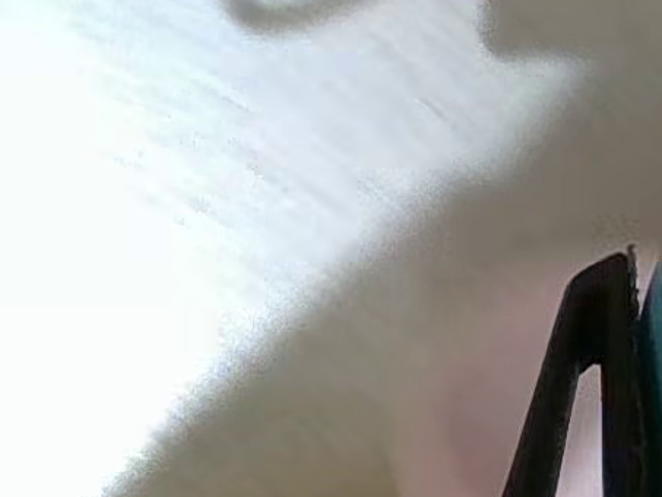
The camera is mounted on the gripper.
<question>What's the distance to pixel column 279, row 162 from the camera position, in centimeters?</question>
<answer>about 30.5 cm</answer>
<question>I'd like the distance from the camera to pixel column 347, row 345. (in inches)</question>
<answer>about 12.2 in</answer>
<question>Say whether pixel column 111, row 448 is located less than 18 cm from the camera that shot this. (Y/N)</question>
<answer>N</answer>
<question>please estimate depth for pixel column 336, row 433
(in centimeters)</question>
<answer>about 31.3 cm</answer>
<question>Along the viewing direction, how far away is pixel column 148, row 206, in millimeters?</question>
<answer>about 310 mm</answer>
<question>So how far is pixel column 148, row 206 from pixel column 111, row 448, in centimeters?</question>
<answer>about 7.8 cm</answer>
